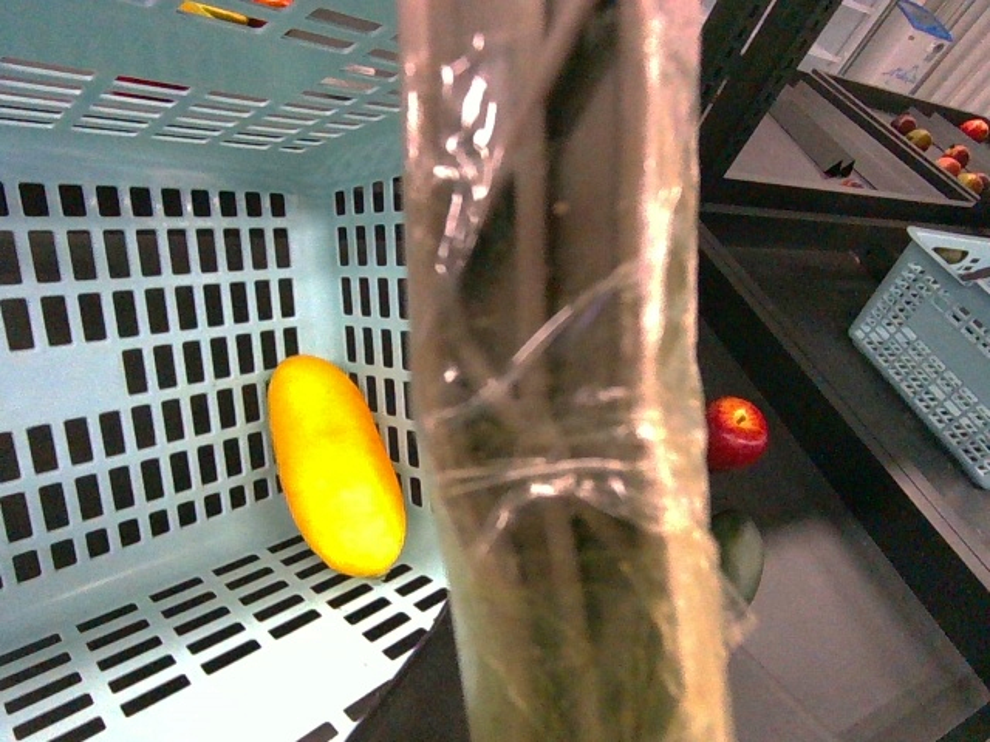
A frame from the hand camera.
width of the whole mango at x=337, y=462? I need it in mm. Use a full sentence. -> A grasp on the whole mango at x=337, y=462 requires a jaw opening of about 55 mm.
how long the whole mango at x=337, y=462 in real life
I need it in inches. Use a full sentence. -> Judging from the image, the whole mango at x=337, y=462 is about 4.9 in long.
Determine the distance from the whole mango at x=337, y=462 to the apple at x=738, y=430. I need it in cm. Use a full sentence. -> The actual distance between the whole mango at x=337, y=462 and the apple at x=738, y=430 is close to 50.1 cm.
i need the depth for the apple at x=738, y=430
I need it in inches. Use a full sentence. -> The distance between the lens and the apple at x=738, y=430 is 26.5 in.
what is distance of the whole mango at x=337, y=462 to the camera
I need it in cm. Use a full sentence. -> In this image, the depth of the whole mango at x=337, y=462 is roughly 31.0 cm.
